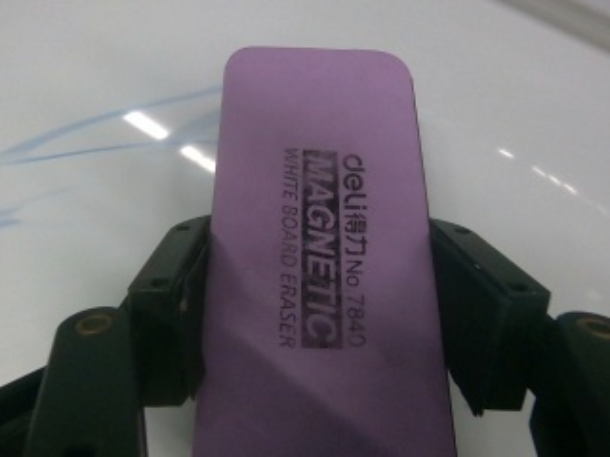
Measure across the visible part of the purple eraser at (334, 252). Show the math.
Physical size ≈ 4.3 cm
Opposite edges: (210, 252), (429, 252)
Size in pixels = 429 - 210 = 219 px
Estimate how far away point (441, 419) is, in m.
0.07
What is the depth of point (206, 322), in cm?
7.8
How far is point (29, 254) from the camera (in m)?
0.12
